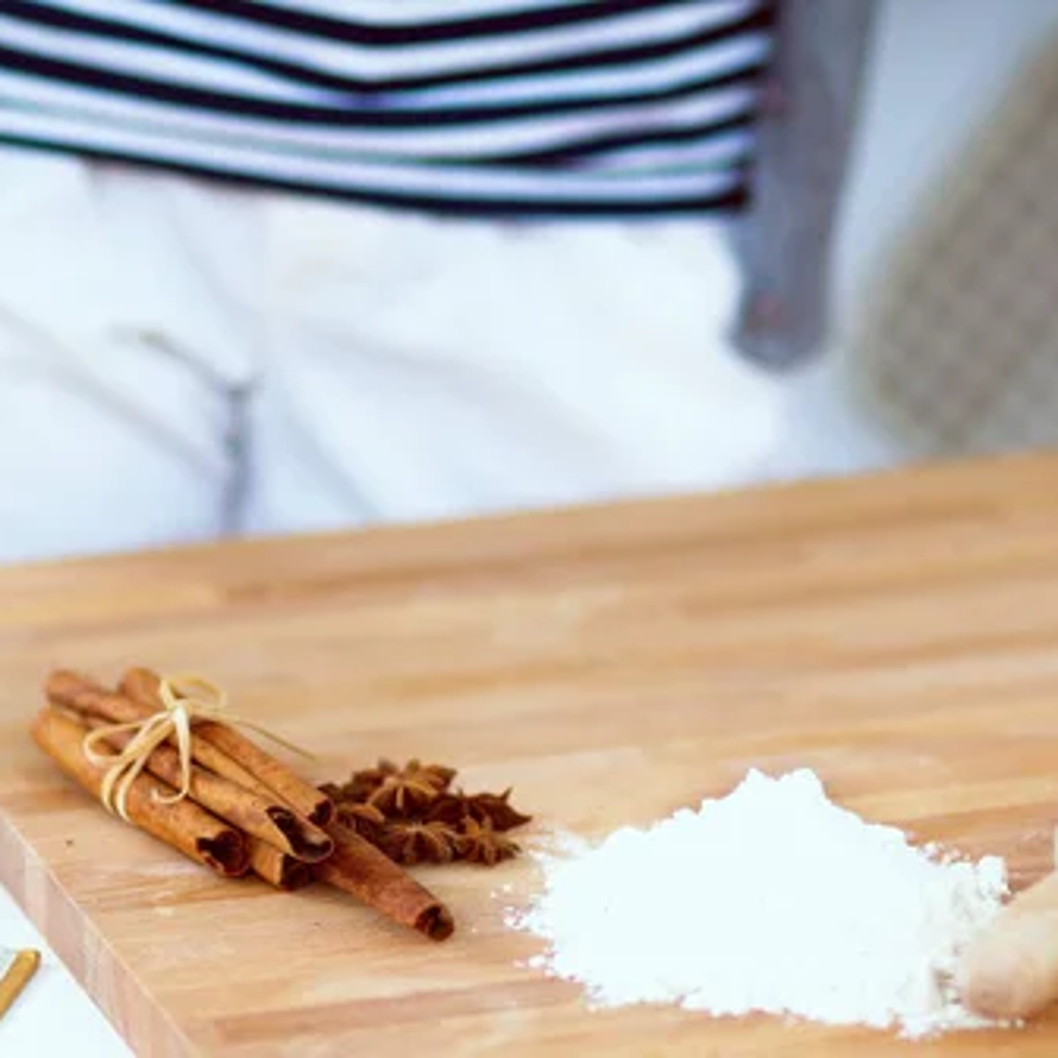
I want to know how far the bundle of cinnamon sticks at (228, 801) is from the camera.
Depth: 1.18 m.
Checking: how far is the cinnamon stick at (237, 804) from the pile of white flour at (769, 911)?
Roughly 0.17 m in a straight line.
How far does the camera sit from the twine bow at (159, 732)?
The depth is 1.22 m.
How far does the pile of white flour at (769, 911) lie from the point of view of this shot?
1.11 m from the camera.
How far away from the viewer does the surface at (653, 278) sit?
It's 1.68 m away.
What's the camera's distance to the white trousers at (225, 379)?
I'd estimate 1.59 m.
Could you estimate how far the cinnamon stick at (237, 804) is from the camera?
Estimated at 1.18 m.
How far away does the surface at (473, 111) sit from the point where this was shot?
Looks like 1.57 m.
